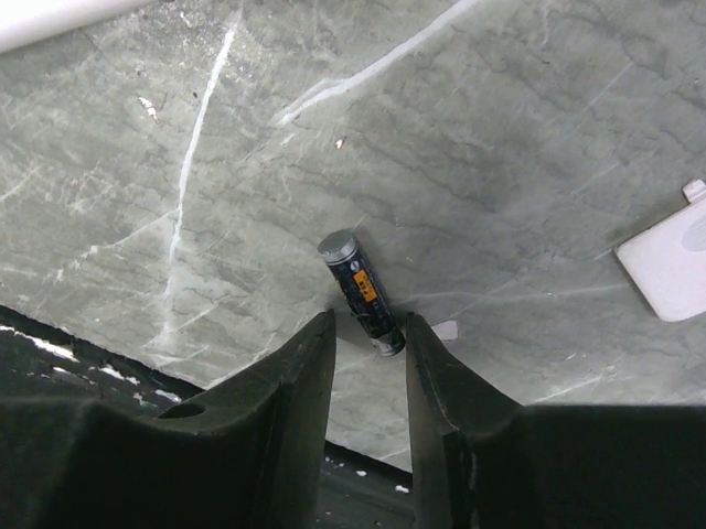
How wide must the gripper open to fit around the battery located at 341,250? About 1.0 cm.
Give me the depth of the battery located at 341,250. About 12.9 cm.
